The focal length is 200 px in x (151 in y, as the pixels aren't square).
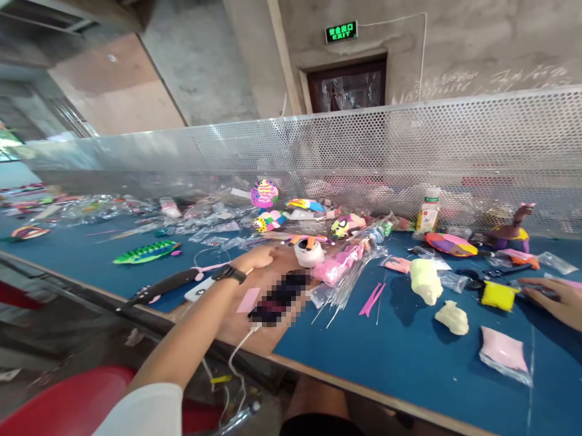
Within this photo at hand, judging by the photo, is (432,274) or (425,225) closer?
(432,274)

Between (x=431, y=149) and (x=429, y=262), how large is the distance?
19.75 inches

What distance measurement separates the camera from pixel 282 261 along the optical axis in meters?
0.62

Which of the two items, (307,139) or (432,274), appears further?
(307,139)

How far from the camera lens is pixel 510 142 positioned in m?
0.48

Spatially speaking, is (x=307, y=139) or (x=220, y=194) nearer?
(x=307, y=139)

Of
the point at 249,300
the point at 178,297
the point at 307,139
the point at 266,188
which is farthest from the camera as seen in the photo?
the point at 266,188

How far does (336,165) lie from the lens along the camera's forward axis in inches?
27.10

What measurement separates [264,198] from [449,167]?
73.3 centimetres

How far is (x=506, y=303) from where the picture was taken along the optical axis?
29.3 cm

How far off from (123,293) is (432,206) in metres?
0.93

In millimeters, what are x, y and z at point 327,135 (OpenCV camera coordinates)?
(119, -359, 635)

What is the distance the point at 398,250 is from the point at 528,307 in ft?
0.99

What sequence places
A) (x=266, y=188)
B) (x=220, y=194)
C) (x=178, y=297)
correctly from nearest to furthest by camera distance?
1. (x=178, y=297)
2. (x=266, y=188)
3. (x=220, y=194)

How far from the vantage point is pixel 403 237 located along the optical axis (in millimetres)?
585

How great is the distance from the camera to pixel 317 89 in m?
2.28

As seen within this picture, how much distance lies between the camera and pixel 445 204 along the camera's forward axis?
621 mm

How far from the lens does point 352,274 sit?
481 millimetres

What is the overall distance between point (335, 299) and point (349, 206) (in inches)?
18.12

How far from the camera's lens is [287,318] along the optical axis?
1.420ft

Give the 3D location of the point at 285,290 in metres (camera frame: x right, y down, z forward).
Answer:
(-0.009, 0.231, 0.494)

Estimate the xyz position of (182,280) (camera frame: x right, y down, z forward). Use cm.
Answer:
(-27.3, 21.7, 61.6)

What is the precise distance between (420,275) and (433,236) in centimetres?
25.2
